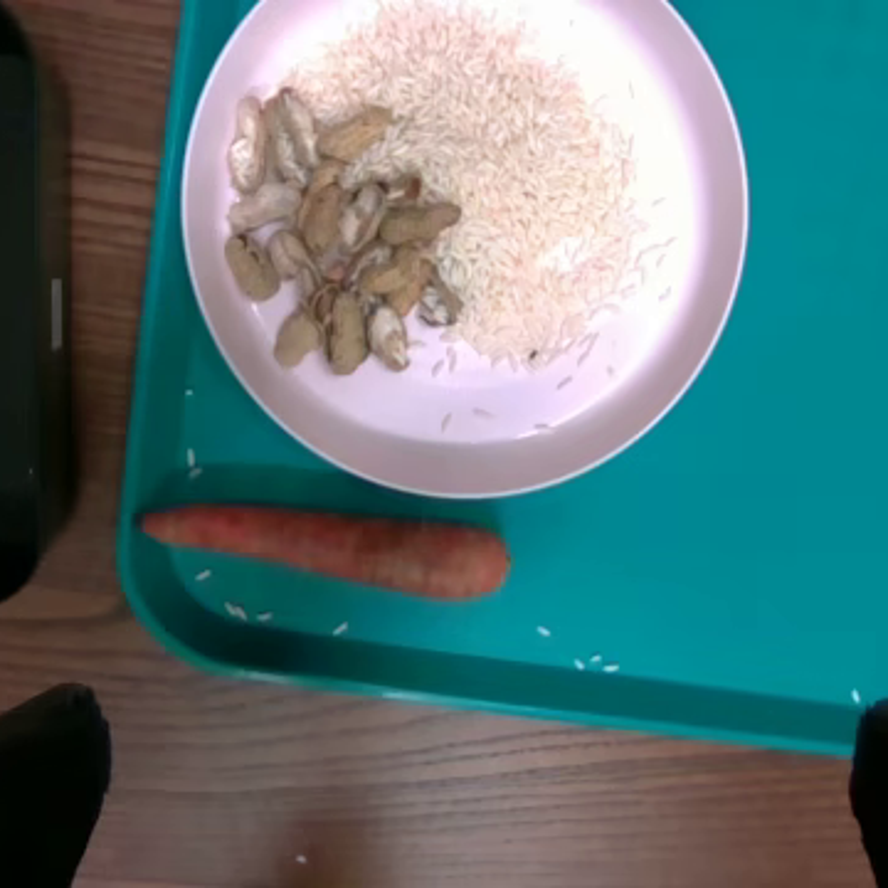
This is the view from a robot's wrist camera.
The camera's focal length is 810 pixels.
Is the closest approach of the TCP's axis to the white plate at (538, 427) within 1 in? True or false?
false
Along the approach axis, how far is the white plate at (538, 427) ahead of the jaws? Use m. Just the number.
0.197
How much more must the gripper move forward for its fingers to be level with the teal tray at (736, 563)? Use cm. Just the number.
19.5
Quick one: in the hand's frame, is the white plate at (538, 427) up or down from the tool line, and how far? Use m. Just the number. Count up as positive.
-0.052
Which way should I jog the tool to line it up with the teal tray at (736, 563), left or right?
right
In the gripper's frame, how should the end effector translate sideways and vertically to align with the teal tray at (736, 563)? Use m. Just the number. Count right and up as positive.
0.100, -0.109
